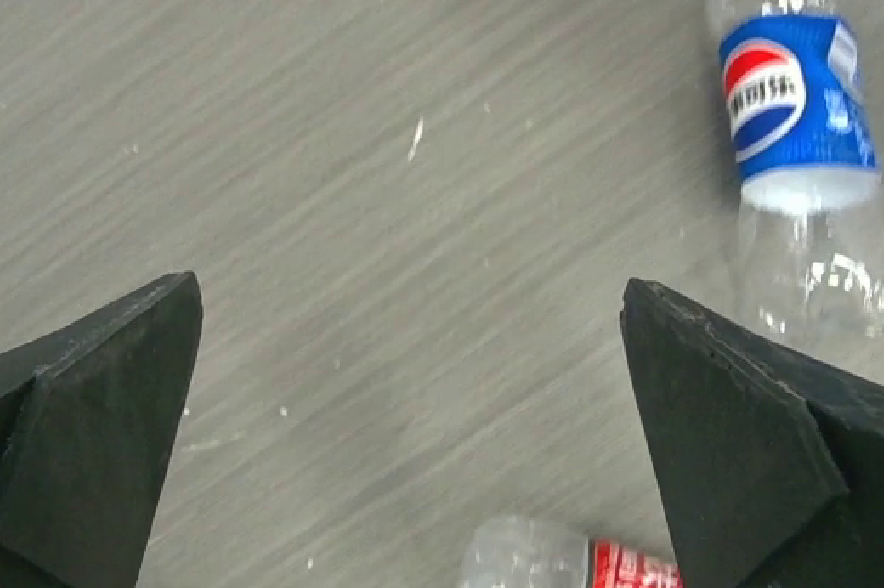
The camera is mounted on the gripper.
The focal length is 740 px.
Operator: If the photo is rotated 180 degrees, on which side of the red label near (624, 566) does the Pepsi bottle near (820, 243) appear, right or left? Format: JSON
Robot: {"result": "left"}
Operator: If you spun the picture half a turn, which of the Pepsi bottle near (820, 243) or the red label near (624, 566) would sit lower in the frame? Format: JSON
Robot: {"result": "the Pepsi bottle"}
Operator: If the wrist camera rolled 180 degrees about its lens axis, on which side of the Pepsi bottle near (820, 243) would the red label near (624, 566) appear, left or right? Format: JSON
Robot: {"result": "right"}
